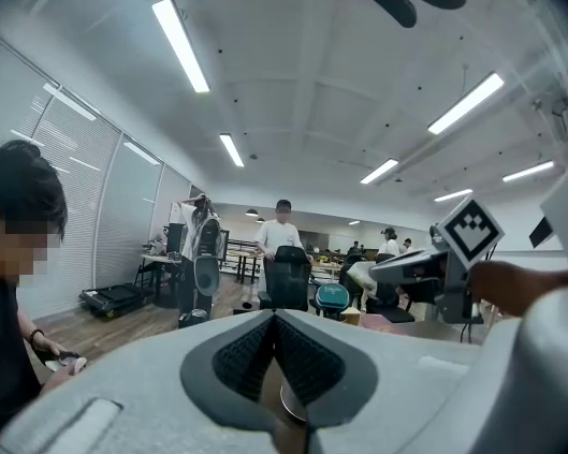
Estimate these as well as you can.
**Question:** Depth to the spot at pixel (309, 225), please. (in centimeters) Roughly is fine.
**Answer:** ~499 cm

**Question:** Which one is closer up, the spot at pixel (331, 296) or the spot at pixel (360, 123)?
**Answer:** The spot at pixel (331, 296)

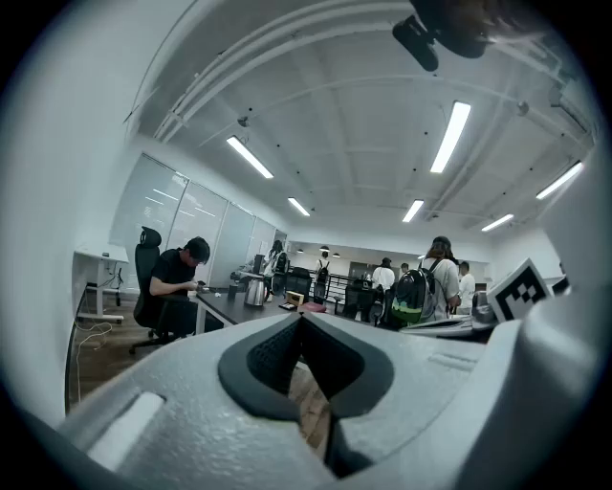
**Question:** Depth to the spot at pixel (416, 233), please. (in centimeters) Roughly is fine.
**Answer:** ~420 cm

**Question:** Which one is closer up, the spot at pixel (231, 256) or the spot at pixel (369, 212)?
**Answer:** The spot at pixel (231, 256)

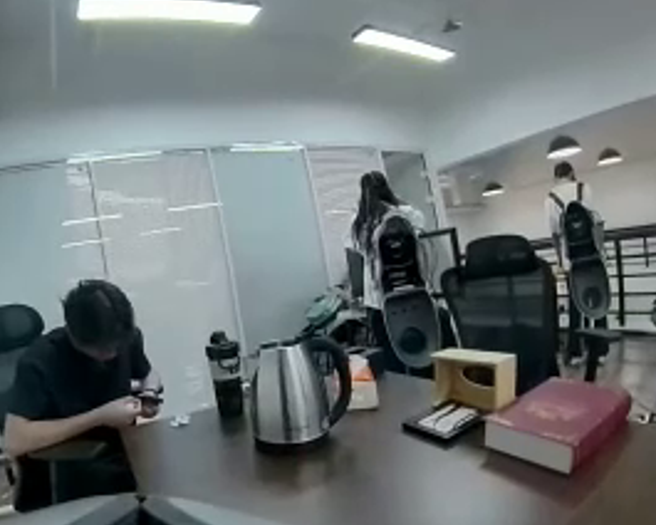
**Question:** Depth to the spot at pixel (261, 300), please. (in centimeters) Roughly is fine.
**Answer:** ~351 cm

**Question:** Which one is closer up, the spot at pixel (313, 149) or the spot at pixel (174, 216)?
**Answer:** The spot at pixel (174, 216)

